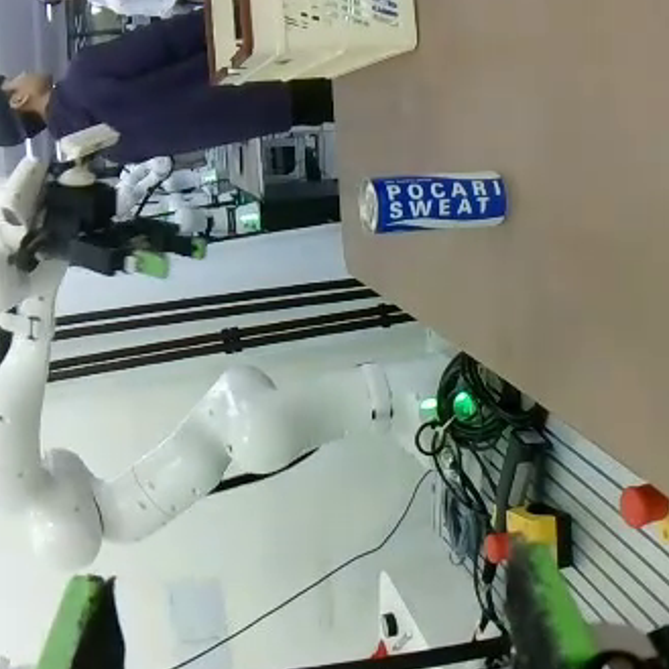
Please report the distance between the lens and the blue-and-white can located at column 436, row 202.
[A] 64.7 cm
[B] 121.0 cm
[A]

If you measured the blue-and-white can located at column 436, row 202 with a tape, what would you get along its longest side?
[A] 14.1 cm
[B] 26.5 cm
[A]

